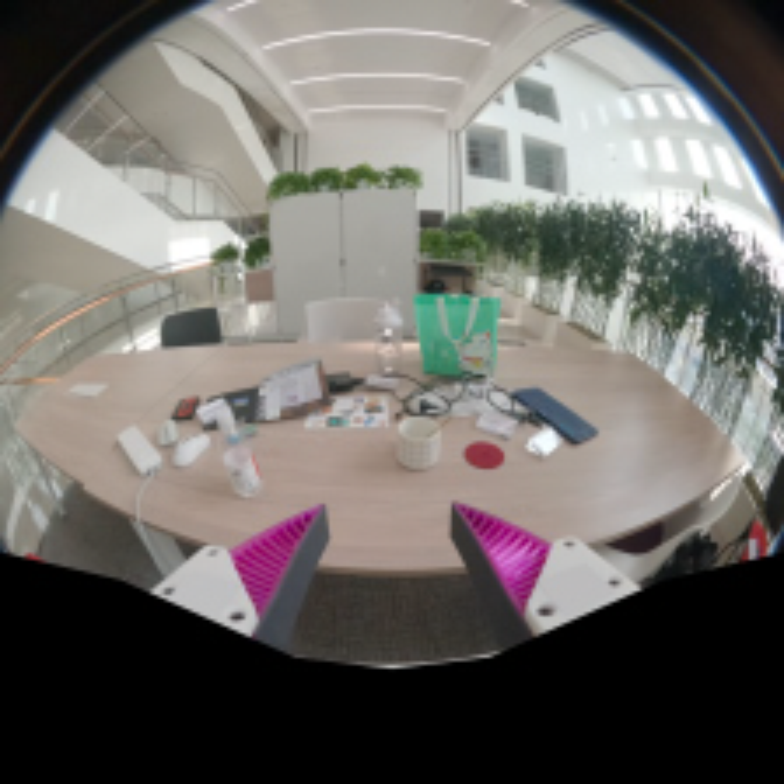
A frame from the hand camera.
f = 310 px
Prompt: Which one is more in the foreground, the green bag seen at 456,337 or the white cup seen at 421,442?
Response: white cup

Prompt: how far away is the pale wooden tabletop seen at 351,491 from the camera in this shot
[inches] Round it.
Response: 21

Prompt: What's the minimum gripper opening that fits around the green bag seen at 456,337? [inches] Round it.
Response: 9

